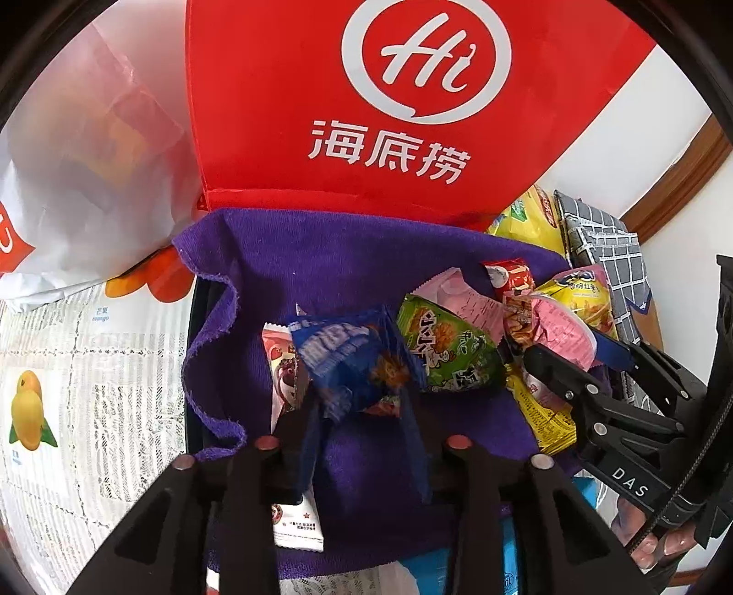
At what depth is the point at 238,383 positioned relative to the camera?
0.141 meters

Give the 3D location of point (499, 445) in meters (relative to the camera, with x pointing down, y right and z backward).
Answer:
(0.093, 0.100, -0.173)

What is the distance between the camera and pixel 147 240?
0.149 m

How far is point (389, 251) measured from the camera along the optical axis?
0.202 meters

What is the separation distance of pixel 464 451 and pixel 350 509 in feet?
0.358

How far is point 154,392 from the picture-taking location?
135 millimetres

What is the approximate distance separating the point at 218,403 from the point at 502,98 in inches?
8.41

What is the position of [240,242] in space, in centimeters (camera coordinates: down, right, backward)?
(-5.0, -7.9, -16.9)

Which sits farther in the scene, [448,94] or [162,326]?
[162,326]

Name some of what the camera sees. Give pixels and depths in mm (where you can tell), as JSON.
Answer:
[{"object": "fruit-print table cover", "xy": [68, 366]}, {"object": "green packet", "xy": [449, 348], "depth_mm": 151}, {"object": "red paper bag", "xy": [366, 114], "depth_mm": 117}, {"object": "white plastic bag", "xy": [91, 160]}, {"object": "purple cloth", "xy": [320, 256], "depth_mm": 191}, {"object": "blue cookie packet", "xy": [352, 361], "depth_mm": 116}]

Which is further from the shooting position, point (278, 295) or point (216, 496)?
point (278, 295)

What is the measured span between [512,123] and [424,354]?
0.150m

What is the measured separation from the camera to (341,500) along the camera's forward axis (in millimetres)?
138

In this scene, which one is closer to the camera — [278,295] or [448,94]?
[448,94]

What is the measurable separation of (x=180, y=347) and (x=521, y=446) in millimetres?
251

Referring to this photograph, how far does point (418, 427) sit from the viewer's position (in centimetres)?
7.8

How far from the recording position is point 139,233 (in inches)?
5.45

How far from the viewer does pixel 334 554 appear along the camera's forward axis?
10.3 centimetres
